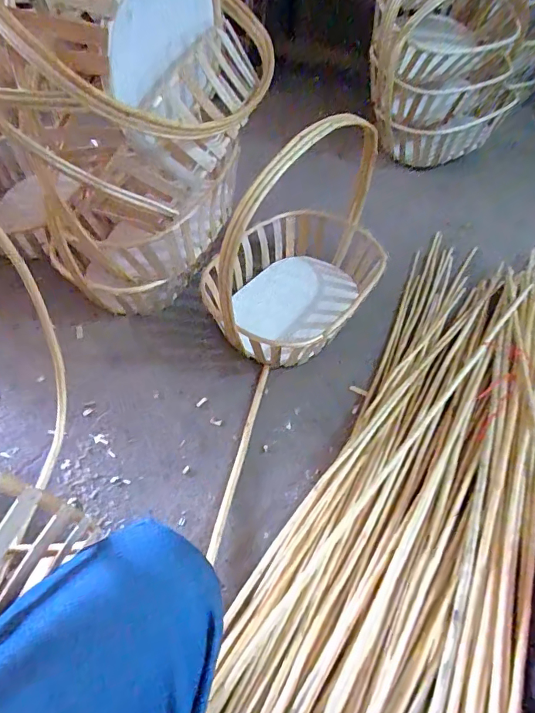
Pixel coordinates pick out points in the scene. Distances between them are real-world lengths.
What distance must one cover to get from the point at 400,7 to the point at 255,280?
782 mm

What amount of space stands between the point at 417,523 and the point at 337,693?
24.8 cm

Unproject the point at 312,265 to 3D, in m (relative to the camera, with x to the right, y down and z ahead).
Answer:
(0.103, -0.209, 1.065)

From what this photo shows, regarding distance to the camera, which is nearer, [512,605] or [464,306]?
[512,605]

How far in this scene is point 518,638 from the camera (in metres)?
0.582

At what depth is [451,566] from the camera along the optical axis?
642mm

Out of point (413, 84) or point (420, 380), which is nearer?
point (420, 380)

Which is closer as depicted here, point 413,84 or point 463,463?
point 463,463

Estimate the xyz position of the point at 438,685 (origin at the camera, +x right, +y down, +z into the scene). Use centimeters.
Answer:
(20.4, 39.3, 55.6)

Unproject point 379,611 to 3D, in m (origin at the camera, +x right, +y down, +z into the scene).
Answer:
(0.151, 0.342, 0.625)

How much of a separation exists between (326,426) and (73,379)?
0.475 metres

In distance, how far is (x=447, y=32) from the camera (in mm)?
1364

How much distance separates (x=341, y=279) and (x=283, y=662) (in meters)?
0.728

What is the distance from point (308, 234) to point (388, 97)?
0.528 meters

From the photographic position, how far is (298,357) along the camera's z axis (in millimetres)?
904

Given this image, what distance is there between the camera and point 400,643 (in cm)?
59.5

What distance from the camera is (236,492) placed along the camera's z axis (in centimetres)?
76.6

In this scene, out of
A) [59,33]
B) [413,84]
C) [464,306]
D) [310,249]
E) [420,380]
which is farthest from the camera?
[413,84]

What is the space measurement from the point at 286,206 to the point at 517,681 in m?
0.881

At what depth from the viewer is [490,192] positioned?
138.1 cm

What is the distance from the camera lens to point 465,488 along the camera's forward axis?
71.6 cm

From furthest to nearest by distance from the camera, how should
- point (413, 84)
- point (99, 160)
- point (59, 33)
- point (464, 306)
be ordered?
1. point (413, 84)
2. point (464, 306)
3. point (99, 160)
4. point (59, 33)

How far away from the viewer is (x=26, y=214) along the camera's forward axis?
1.199m
